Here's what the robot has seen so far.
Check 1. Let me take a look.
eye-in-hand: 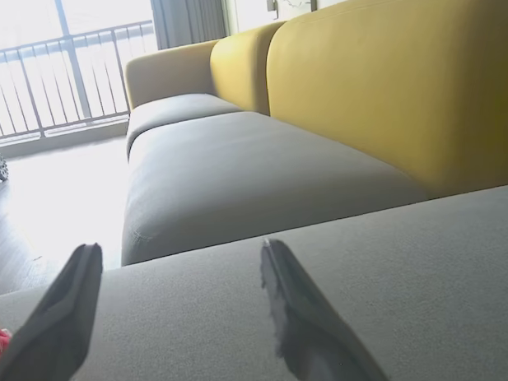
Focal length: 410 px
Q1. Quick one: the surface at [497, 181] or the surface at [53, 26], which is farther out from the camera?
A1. The surface at [53, 26] is the farther one.

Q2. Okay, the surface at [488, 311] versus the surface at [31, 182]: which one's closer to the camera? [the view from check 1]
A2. Going with the surface at [488, 311].

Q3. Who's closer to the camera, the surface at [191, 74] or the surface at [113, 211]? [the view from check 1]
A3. It's the surface at [113, 211].

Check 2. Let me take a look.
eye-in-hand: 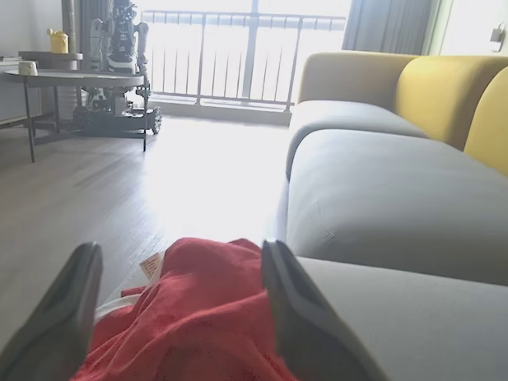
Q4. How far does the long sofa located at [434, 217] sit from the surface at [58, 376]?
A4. Roughly 0.81 m.

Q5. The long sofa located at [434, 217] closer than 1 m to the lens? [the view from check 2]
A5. yes

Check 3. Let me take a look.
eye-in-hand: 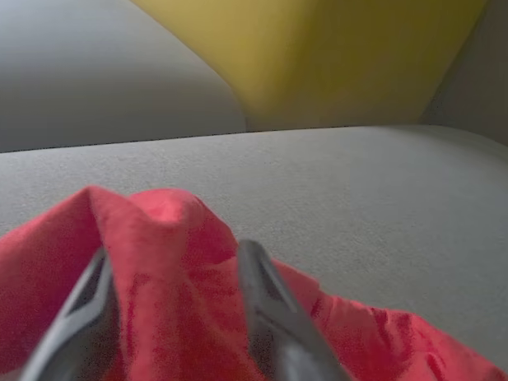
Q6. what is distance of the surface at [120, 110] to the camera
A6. Estimated at 0.50 m.

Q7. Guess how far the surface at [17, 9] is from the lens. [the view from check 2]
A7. 2.50 m, roughly.

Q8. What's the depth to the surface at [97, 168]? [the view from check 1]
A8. 2.39 m from the camera.

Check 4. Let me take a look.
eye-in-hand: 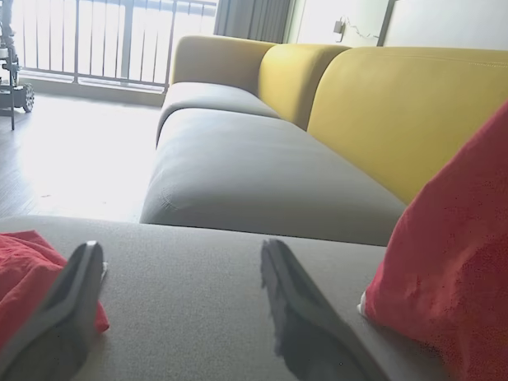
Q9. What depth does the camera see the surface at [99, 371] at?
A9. Roughly 0.28 m from the viewpoint.

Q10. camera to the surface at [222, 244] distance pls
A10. Maybe 0.51 m.

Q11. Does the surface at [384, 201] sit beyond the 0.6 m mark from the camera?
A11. yes

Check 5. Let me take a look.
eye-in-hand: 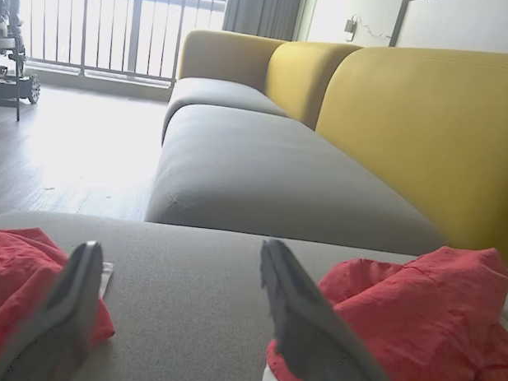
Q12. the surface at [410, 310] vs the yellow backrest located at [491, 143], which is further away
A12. The yellow backrest located at [491, 143] is deeper.

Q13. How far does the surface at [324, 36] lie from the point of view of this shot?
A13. 2.58 m or so.

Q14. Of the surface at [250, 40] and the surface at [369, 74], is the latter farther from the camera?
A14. no

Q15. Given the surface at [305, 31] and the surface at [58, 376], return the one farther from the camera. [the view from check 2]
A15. The surface at [305, 31] is the farther one.

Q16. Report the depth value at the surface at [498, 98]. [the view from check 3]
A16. It's about 0.63 m away.

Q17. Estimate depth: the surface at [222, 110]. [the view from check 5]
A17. 1.50 m or so.

